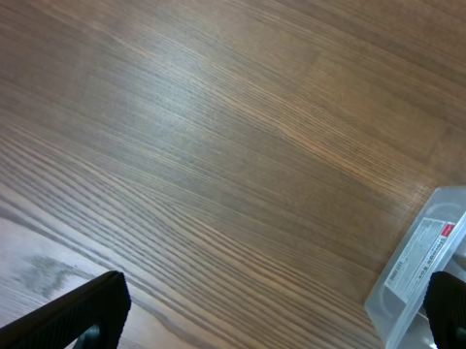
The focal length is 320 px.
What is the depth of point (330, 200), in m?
0.345
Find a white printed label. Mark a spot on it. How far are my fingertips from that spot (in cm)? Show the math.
Where the fingertips would meet: pixel (276, 286), depth ~ 9.5 cm
White printed label: pixel (427, 241), depth ~ 28.5 cm
Ahead = object depth - fingertip depth = 28.5 - 9.5 = 19.0 cm
Right of the fingertips ~ 13.5 cm
Down from the fingertips ~ 2.7 cm
Distance = sqrt(ahead**2 + right**2 + down**2) = sqrt(19.0**2 + 13.5**2 + 2.7**2) = 23.5 cm
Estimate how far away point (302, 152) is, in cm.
34.3
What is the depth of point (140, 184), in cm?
33.7
